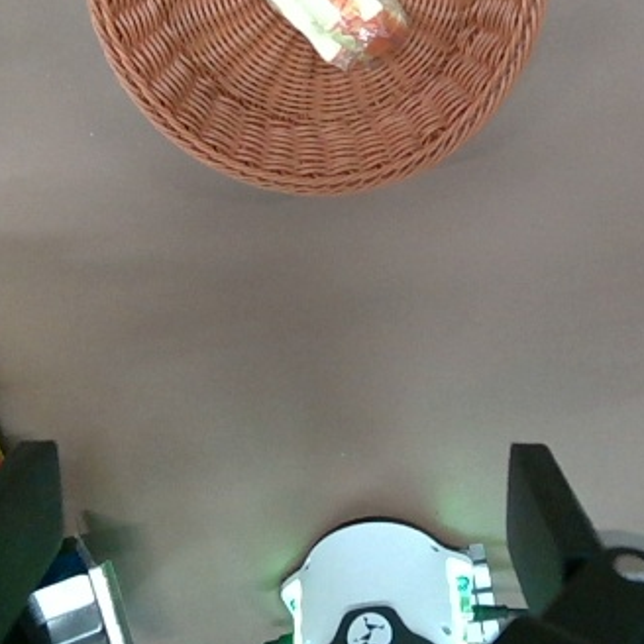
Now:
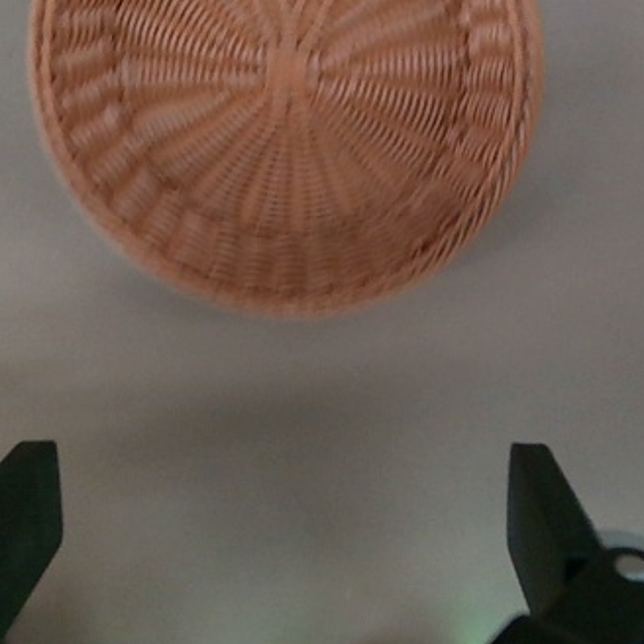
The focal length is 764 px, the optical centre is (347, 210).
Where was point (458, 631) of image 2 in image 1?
[440, 489]
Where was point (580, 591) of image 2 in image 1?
on the gripper
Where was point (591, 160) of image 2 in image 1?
[586, 66]
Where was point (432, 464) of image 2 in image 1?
[425, 340]
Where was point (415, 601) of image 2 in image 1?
[402, 464]
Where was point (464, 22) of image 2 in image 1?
out of view
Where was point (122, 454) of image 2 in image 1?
[145, 322]
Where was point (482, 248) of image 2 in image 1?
[482, 144]
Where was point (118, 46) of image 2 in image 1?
out of view
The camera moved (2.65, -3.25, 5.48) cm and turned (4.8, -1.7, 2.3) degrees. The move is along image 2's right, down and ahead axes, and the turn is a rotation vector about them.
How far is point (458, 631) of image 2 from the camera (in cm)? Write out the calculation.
Same point in image 1: (440, 489)
Lens distortion: small
With the camera's turn undone = (440, 489) rotated by (-4.8, 1.7, -2.3) degrees = (480, 561)
Parallax in y = 561 − 631 = -70 px
Pixels from centre = 561 − 210 = 351 px
Depth = (focal length × move down − pixels from centre × move ahead) ÷ parallax = (764 × (-3.25) − 351 × 5.48) ÷ (-70) = (-2483 − 1923.48) ÷ (-70) = -4406.48 ÷ (-70) = 62.9 cm
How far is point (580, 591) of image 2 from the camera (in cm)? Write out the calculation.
Same point in image 1: it moves with the camera, so can't triangulate
Estimated depth ≈ 10.0 cm
